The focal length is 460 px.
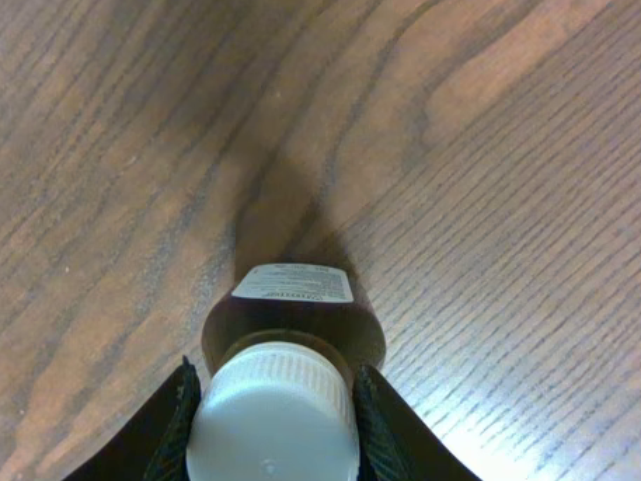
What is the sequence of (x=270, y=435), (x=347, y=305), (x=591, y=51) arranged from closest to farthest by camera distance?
(x=270, y=435) < (x=347, y=305) < (x=591, y=51)

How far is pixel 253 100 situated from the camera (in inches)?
7.02

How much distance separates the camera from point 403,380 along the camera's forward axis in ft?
0.619

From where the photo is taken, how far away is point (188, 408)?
7.8cm

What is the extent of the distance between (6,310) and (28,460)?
0.070m

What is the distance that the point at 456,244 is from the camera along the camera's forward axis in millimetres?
183

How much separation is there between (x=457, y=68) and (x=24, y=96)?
6.93 inches

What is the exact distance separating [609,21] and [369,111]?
9.1 centimetres

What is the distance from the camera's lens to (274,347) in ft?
0.276

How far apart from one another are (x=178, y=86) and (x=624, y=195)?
0.578ft

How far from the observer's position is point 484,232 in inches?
7.18

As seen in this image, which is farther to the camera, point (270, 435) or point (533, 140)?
point (533, 140)

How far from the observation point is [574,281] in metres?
0.184

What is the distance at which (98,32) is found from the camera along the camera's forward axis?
176mm

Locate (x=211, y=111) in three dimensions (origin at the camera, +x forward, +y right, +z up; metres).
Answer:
(0.179, -0.044, 0.052)

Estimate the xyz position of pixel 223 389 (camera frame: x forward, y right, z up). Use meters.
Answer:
(0.075, -0.016, -0.025)

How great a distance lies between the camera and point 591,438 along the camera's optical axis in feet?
0.623

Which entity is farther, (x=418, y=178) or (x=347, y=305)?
(x=418, y=178)

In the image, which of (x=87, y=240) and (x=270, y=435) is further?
(x=87, y=240)

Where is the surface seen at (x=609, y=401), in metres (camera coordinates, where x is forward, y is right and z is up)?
(0.188, 0.112, -0.063)

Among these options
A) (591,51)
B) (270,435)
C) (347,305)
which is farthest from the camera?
(591,51)

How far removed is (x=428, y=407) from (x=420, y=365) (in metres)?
0.018

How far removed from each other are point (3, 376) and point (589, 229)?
0.252 meters
